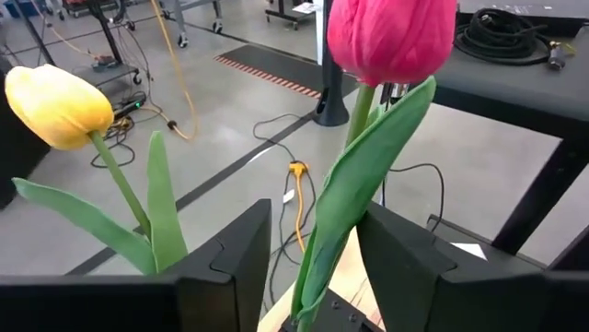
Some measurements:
Q1. Which way could the bloom @ <390, 37> slide in the image and risk hitting the yellow tulip @ <55, 106>, right or left?
A. left B. right
A1. A. left

Q2. Project the centers of the yellow tulip @ <55, 106> and the bloom @ <390, 37> onto the image's horizontal axis. Which end of the resulting interval, left or right, comes from the bloom @ <390, 37>?
A. right B. left
A2. A. right

Q3. First claim: the yellow tulip @ <55, 106> is closer to the camera than the bloom @ <390, 37>. Second claim: the bloom @ <390, 37> is closer to the camera than the yellow tulip @ <55, 106>. Which should be rejected, the first claim or the second claim?
A. the second claim B. the first claim
A3. B. the first claim

Q4. For a time-of-flight sensor at the lens, would the bloom @ <390, 37> or the yellow tulip @ <55, 106> return its echo earlier? Choose the bloom @ <390, 37> or the yellow tulip @ <55, 106>.
A. the bloom B. the yellow tulip
A4. A. the bloom

